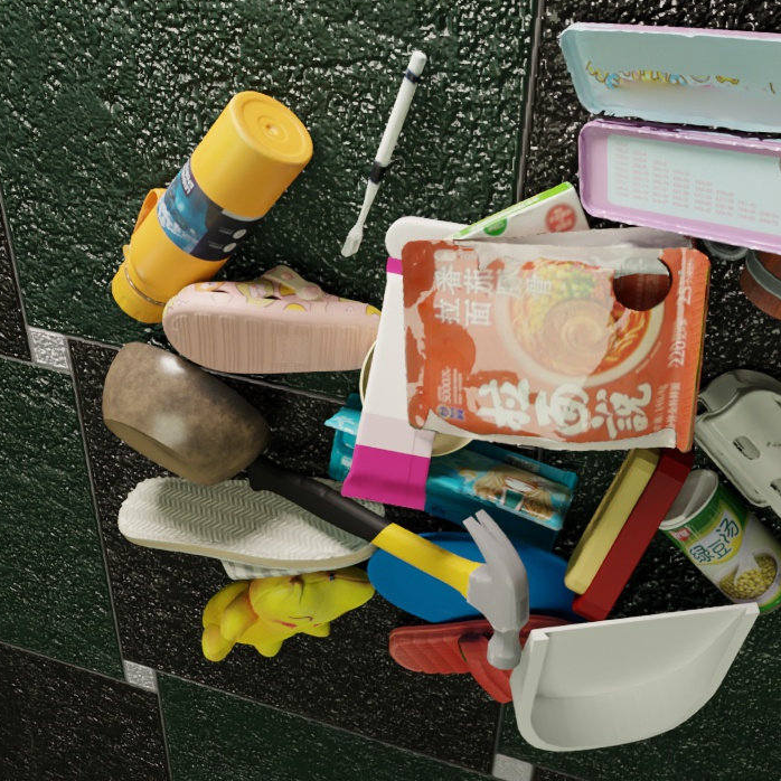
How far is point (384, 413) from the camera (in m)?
0.826
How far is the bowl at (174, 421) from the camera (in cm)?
96.2
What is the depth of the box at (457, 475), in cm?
92.9
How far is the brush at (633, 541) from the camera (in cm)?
86.8
